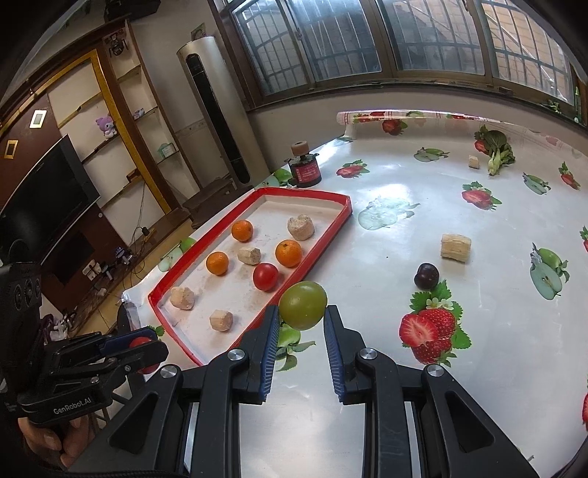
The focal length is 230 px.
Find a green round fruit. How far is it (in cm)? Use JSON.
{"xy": [303, 305], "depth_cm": 11.4}
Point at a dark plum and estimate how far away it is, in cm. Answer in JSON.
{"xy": [426, 276], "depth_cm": 20.1}
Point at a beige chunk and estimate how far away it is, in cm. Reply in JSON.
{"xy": [456, 247], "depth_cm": 20.9}
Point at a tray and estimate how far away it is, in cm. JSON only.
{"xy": [323, 239], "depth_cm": 27.7}
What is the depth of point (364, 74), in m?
1.103
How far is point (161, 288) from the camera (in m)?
0.316
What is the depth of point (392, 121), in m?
0.514
